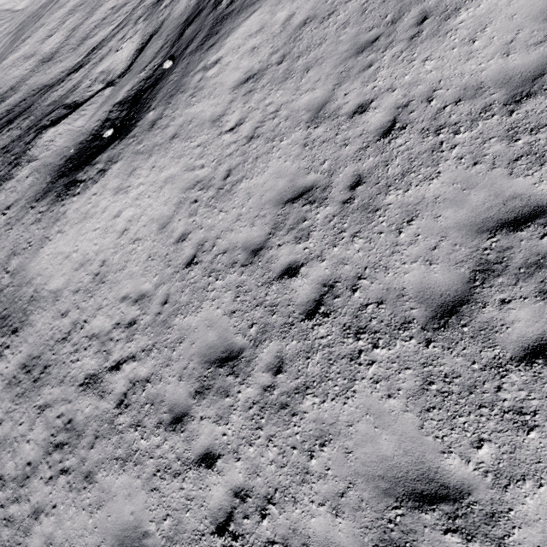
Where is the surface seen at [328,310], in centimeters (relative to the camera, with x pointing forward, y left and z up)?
(520, -105, -71)

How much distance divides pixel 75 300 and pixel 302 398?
9.50 metres

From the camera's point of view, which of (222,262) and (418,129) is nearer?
(418,129)

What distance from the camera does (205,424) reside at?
577 centimetres

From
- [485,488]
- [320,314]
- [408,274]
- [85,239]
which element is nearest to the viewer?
[485,488]

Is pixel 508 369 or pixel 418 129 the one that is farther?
pixel 418 129

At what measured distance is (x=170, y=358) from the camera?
691 centimetres

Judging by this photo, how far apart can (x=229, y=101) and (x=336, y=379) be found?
9.58 m

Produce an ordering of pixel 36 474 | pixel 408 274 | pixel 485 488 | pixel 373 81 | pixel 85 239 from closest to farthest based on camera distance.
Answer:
pixel 485 488 < pixel 408 274 < pixel 373 81 < pixel 36 474 < pixel 85 239

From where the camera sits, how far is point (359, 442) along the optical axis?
13.9 feet

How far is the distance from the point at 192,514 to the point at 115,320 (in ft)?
18.8

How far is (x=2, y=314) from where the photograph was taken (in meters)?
12.5

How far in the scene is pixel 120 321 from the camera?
8500 mm

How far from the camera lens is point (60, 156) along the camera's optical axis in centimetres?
1780

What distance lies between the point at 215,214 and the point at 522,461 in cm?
773

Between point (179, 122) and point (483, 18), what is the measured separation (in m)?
9.58

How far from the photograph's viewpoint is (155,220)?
9367 millimetres

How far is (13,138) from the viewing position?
104 feet

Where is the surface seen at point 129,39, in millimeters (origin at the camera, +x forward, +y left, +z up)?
(23984, 12629, 20499)

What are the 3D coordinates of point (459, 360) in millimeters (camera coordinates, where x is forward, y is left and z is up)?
(3932, -2672, -1247)

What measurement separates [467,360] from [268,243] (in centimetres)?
437

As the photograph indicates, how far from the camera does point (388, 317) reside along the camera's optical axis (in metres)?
4.61

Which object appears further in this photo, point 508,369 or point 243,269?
point 243,269
